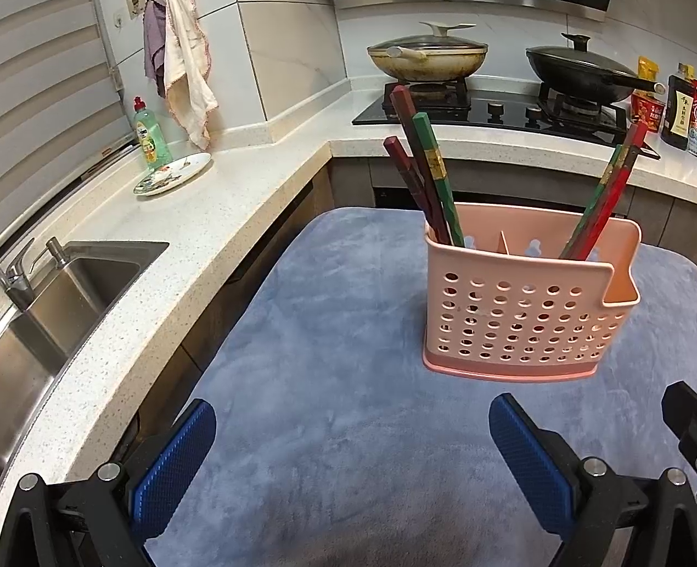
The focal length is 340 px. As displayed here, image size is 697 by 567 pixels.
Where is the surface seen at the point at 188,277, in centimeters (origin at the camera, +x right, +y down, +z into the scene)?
(-19.5, -0.9, 38.0)

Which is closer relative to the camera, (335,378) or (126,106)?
(335,378)

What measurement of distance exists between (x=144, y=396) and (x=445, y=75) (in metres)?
0.869

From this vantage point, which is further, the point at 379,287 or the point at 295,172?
the point at 295,172

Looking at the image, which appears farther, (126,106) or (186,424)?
(126,106)

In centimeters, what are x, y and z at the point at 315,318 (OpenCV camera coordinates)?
(-3.7, 3.9, 37.6)

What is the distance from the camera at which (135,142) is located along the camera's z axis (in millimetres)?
808

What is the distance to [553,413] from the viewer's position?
0.815 feet

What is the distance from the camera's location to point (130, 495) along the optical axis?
0.183ft

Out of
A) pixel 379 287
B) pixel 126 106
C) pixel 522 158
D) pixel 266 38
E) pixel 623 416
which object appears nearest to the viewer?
pixel 623 416

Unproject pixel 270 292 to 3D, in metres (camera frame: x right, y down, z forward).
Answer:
(-0.099, 0.011, 0.421)

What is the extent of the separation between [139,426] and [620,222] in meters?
0.507

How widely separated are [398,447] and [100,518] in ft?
0.808

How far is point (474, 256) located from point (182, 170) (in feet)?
2.413

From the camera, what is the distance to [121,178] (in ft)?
2.495

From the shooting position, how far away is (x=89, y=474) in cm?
21.7

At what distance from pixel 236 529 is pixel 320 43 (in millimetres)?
1140

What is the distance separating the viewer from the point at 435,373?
303 mm

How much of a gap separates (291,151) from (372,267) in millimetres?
366

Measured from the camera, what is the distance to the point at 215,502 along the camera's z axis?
0.758 feet

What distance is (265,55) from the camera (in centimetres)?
63.1

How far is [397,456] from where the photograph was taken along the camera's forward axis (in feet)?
0.819

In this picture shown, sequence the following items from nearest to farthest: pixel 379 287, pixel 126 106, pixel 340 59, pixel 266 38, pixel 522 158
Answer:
pixel 379 287, pixel 522 158, pixel 266 38, pixel 126 106, pixel 340 59
